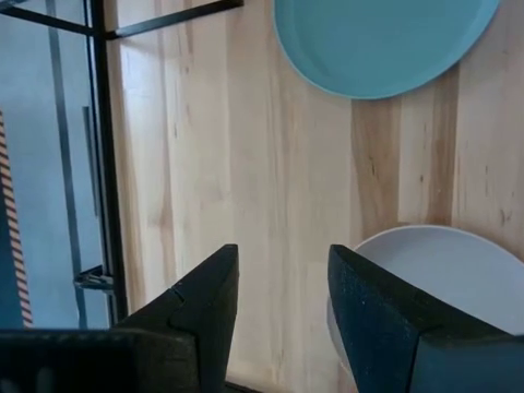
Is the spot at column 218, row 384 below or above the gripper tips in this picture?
below
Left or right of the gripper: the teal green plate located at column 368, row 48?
right
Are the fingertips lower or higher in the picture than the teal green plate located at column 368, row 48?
lower
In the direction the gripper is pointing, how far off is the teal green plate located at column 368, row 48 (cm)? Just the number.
24.7
